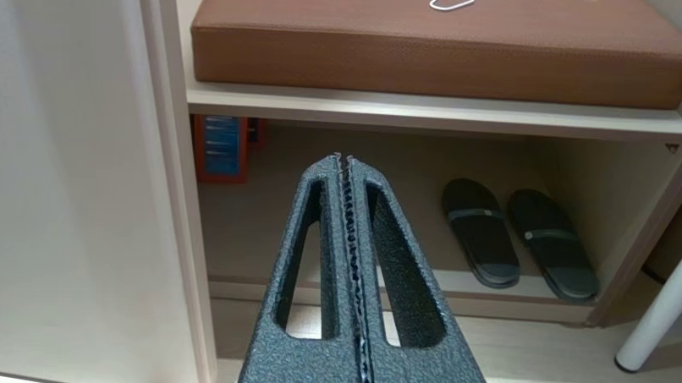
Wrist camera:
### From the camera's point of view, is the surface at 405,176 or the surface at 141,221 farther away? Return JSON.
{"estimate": "surface at 405,176"}

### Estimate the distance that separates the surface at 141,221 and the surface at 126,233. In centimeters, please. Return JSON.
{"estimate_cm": 3.2}

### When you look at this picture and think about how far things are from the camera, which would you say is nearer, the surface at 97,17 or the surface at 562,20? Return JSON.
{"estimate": "surface at 97,17"}

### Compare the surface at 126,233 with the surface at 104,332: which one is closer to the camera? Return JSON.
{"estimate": "surface at 126,233"}

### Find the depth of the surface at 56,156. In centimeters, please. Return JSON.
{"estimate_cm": 54.7}

